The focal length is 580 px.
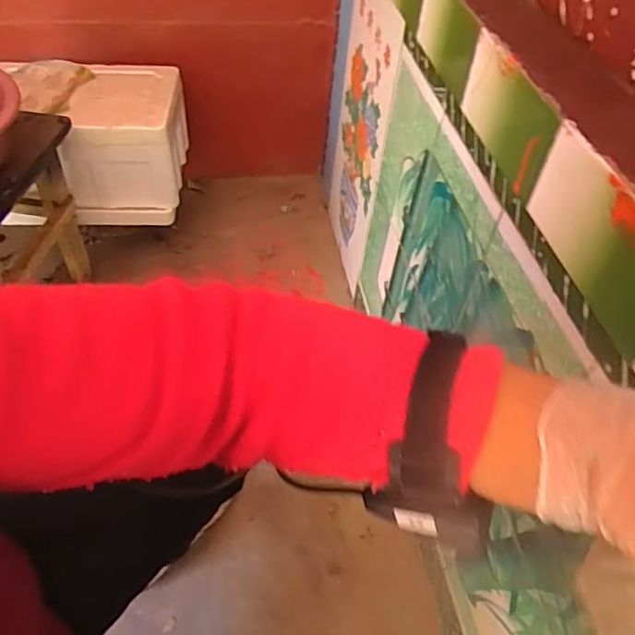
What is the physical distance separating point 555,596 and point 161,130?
3.070 feet

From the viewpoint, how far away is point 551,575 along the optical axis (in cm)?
54.8

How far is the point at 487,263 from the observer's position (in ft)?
2.067

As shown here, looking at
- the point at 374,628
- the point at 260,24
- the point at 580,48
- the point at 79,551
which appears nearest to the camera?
the point at 580,48

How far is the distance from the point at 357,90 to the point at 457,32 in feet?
1.813

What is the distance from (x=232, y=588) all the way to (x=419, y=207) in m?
0.627

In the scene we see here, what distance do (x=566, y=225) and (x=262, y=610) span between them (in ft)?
2.339

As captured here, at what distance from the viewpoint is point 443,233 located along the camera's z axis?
2.440 feet

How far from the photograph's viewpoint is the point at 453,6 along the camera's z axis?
0.552 m

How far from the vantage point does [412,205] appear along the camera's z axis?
0.846m

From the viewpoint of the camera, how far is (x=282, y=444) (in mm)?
304

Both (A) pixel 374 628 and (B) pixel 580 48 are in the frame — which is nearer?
(B) pixel 580 48

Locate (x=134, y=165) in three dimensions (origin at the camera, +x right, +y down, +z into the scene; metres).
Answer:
(-0.352, -0.291, 1.104)

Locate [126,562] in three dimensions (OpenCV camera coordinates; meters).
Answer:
(-0.171, 0.219, 0.515)

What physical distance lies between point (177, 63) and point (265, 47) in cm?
19.5

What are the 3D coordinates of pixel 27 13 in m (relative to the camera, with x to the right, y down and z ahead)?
(-0.557, -0.583, 1.103)

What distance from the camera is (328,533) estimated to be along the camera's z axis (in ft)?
3.040

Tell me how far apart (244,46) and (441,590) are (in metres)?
1.123

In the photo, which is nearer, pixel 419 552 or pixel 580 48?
pixel 580 48

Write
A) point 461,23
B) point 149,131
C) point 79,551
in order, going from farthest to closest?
point 149,131 > point 461,23 > point 79,551

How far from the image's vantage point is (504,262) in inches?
23.44

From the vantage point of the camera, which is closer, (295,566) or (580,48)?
(580,48)

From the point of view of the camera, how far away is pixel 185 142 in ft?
4.504
